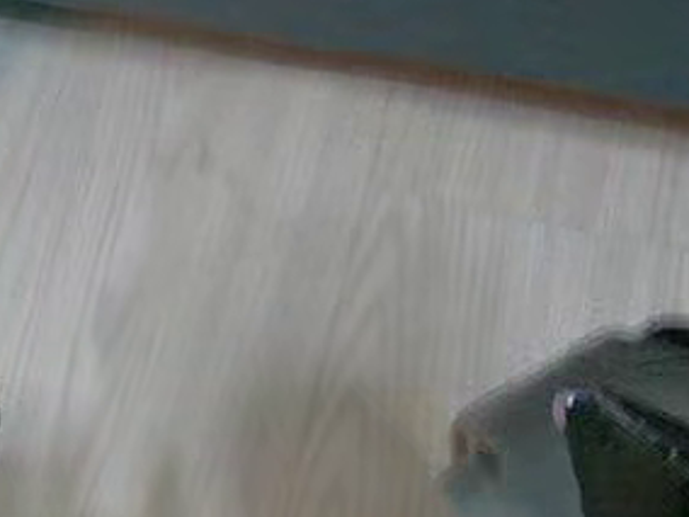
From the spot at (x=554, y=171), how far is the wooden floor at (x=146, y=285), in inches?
9.5 inches.
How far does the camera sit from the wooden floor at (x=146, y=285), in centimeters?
56.4 centimeters.
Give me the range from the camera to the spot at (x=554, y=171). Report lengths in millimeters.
580 millimeters.
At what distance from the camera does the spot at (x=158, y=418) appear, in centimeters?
53.1 centimeters.
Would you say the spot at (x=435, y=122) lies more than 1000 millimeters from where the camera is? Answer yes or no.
No.
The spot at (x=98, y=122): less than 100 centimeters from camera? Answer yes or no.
Yes.
